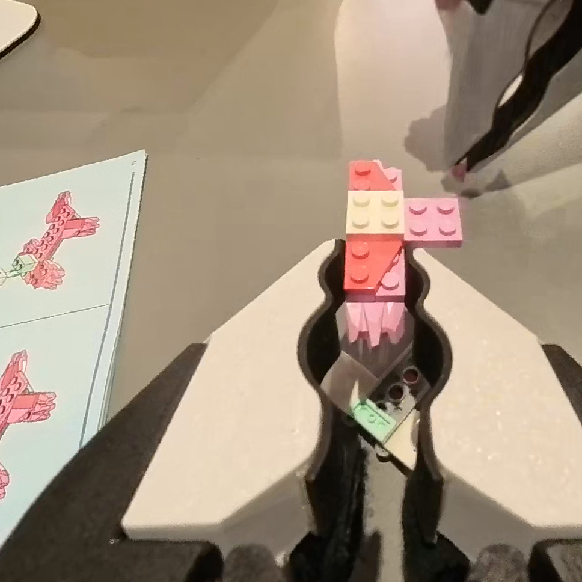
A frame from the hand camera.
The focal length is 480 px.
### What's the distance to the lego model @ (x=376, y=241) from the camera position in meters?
about 0.132 m

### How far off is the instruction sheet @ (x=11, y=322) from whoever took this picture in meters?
about 0.247 m

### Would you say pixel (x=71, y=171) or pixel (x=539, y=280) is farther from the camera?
pixel (x=71, y=171)

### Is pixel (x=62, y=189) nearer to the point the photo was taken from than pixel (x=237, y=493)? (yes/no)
no

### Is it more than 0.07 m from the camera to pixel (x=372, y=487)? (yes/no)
yes

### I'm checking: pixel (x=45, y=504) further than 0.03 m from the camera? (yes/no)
yes

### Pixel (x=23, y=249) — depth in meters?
about 0.272 m

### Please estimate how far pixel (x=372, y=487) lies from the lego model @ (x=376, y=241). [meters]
about 0.082 m

